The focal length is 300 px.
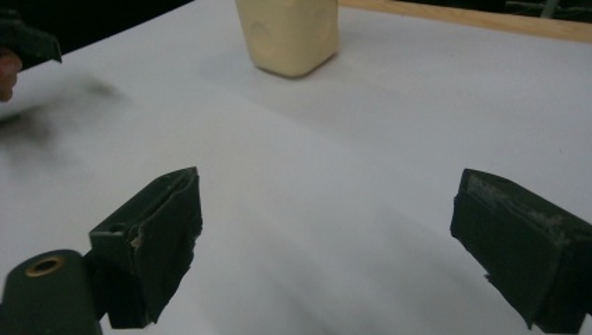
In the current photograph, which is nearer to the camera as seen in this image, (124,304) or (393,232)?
(124,304)

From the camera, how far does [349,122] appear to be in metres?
0.257

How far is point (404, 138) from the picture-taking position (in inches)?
9.19

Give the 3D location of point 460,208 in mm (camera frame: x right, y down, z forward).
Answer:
(49, 12, 89)

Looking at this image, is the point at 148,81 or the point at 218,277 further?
the point at 148,81

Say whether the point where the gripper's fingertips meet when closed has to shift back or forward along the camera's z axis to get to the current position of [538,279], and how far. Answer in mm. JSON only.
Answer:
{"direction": "back", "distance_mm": 47}

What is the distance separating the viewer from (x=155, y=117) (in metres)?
0.306

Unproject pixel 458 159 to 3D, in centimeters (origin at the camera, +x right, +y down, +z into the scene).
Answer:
(11.5, -0.6, 21.1)

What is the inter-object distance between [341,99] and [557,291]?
23.6 centimetres

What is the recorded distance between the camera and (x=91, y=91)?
0.368 metres

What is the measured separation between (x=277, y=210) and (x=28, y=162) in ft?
0.837

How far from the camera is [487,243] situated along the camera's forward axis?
0.261 feet

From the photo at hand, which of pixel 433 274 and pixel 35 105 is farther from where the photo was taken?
pixel 35 105

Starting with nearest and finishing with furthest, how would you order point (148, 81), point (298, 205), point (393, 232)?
1. point (393, 232)
2. point (298, 205)
3. point (148, 81)

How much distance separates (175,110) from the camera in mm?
309

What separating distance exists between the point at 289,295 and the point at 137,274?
4.53 inches

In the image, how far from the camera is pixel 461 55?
303 mm

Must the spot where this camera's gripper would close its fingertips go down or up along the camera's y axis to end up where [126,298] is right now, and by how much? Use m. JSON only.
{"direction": "down", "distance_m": 0.020}

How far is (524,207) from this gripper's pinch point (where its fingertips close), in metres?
0.062

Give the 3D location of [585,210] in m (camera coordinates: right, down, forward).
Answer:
(0.166, 0.024, 0.172)

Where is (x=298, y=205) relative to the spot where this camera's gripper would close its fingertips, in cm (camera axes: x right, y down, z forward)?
(-0.7, 1.7, 9.2)

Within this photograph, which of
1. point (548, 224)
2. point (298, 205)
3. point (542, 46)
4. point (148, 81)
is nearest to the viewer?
point (548, 224)

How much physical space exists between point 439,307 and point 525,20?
0.396 metres

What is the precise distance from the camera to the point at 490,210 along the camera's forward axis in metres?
0.078

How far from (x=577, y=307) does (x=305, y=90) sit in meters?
0.266

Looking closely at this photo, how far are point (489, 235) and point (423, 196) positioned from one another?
12.0cm

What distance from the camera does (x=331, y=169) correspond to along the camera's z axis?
0.729 ft
